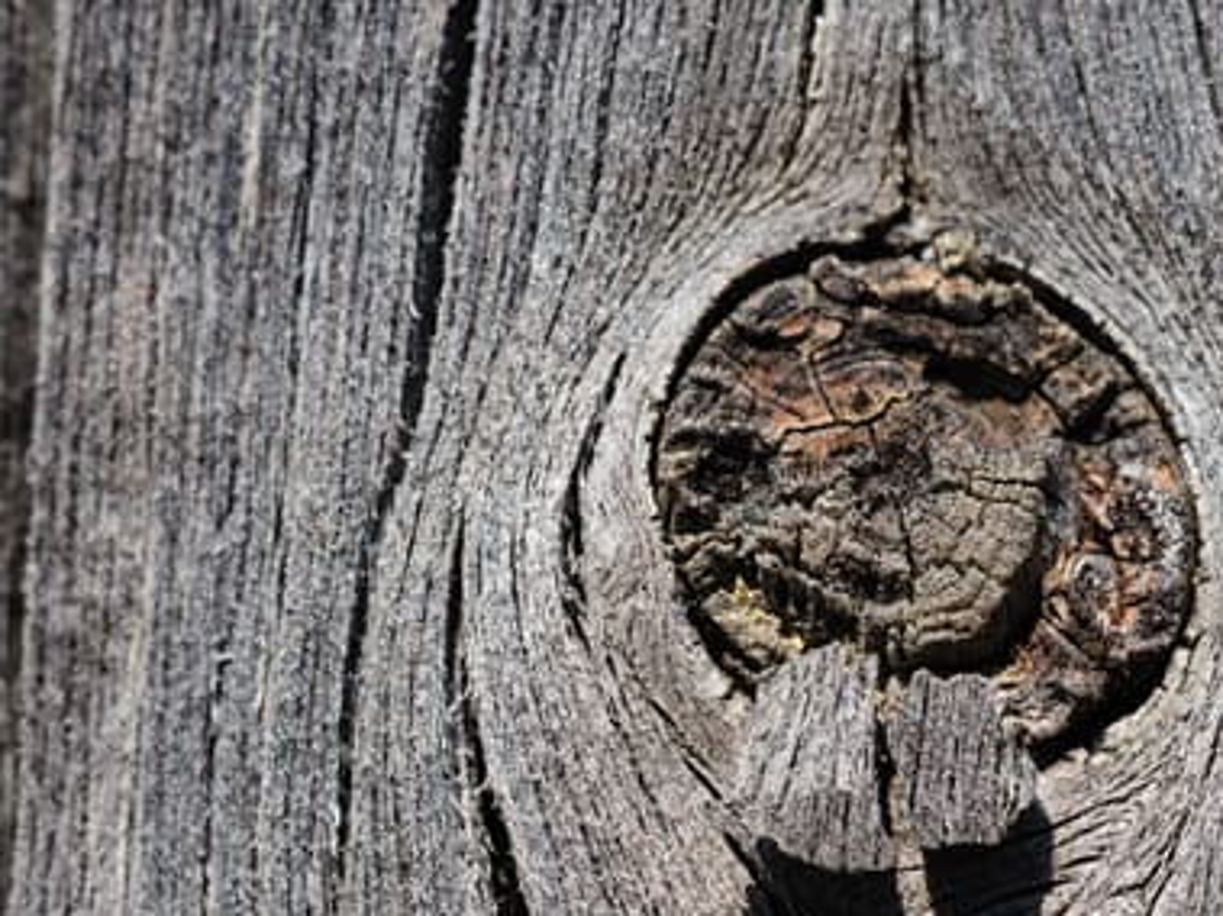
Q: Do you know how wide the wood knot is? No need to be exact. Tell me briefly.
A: That'd be about 3cm.
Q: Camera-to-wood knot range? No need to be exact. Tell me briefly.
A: Looks like 14cm.
